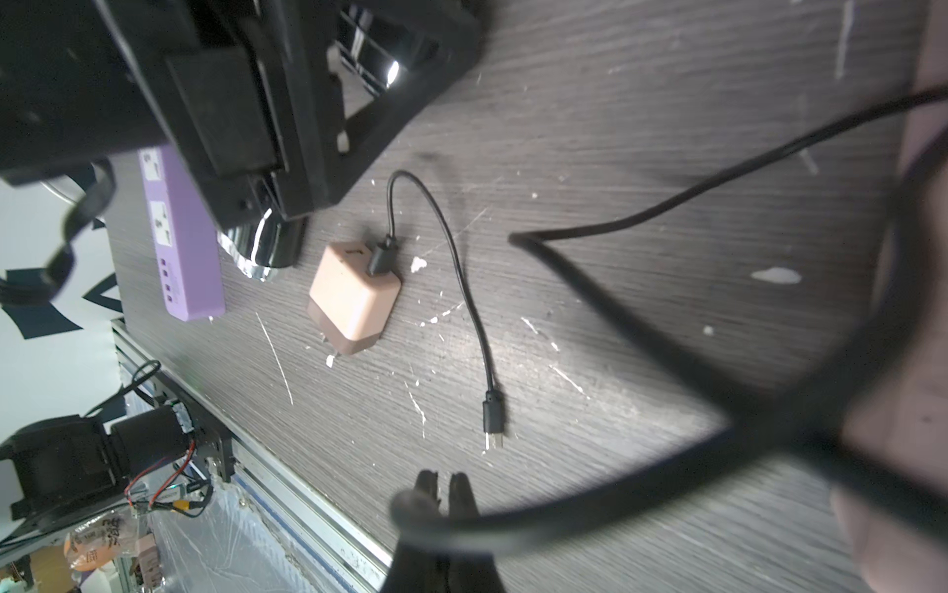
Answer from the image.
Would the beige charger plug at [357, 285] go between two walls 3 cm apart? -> Nope
